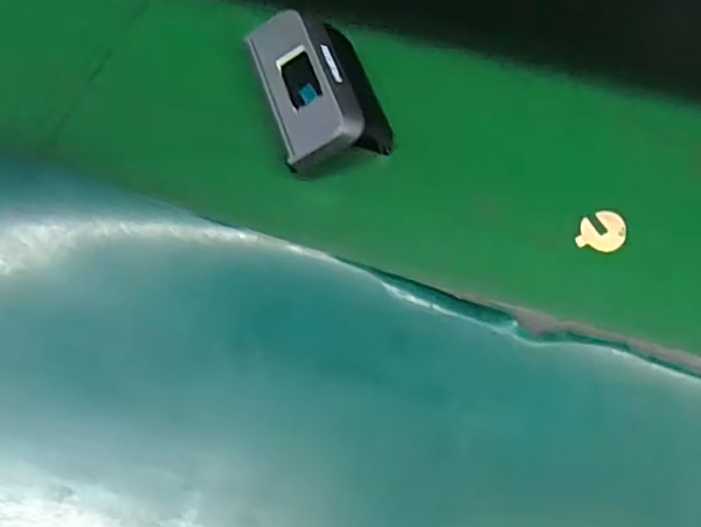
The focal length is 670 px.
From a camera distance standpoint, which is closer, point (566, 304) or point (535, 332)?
point (535, 332)

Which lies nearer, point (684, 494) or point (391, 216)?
point (684, 494)

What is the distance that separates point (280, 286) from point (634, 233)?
0.167m

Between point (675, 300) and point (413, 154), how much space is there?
0.443 ft

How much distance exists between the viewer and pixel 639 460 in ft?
0.734

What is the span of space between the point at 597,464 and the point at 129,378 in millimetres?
165

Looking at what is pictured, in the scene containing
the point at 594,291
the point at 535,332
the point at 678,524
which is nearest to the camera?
the point at 678,524

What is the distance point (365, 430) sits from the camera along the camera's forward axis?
229mm

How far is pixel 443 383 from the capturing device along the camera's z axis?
0.234 m

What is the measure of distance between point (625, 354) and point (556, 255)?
0.086m

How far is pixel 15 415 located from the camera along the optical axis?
0.786 ft

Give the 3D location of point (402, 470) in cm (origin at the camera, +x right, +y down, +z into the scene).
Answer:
(1.7, 6.9, 22.6)

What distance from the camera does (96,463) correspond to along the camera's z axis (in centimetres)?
23.1

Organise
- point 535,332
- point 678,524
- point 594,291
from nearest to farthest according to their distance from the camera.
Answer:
point 678,524, point 535,332, point 594,291

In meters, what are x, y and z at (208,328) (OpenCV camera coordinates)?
(-0.052, 0.024, 0.246)

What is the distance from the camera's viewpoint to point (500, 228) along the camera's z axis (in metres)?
0.320

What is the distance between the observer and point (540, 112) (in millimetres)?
319

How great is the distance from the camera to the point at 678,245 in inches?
11.73

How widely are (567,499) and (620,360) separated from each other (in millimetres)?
52

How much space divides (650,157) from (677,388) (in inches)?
4.71

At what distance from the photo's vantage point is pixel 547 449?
22.7 cm

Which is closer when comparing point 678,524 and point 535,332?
point 678,524

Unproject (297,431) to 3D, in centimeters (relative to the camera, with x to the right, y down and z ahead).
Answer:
(-1.8, 5.7, 22.9)
